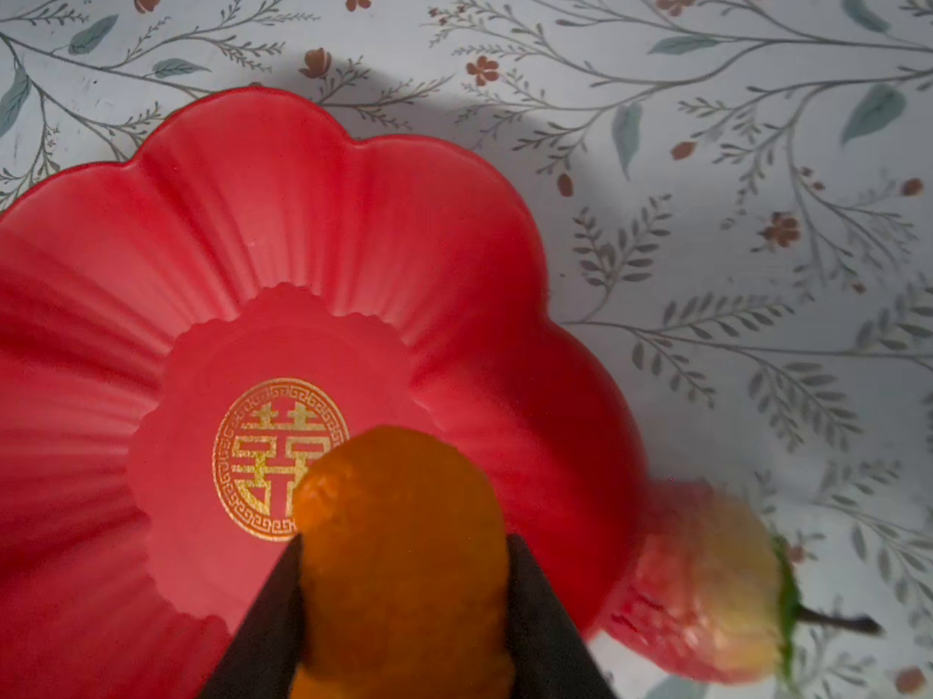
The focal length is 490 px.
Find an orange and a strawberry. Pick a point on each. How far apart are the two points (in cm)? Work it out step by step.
Orange: at (398, 514), depth ≈ 7.9 cm
Strawberry: at (709, 611), depth ≈ 13.2 cm
Offset in the image plane ≈ 9.5 cm
Depth offset = 13.2 - 7.9 = 5.3 cm
Total distance = sqrt(offset in the image plane^2 + depth offset^2) = sqrt(9.5^2 + 5.3^2) = 10.9 cm
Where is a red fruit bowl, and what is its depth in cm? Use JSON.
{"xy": [271, 289], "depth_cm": 21.7}
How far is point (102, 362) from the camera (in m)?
0.206
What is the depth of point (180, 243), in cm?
20.3
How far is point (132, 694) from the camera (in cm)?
17.8
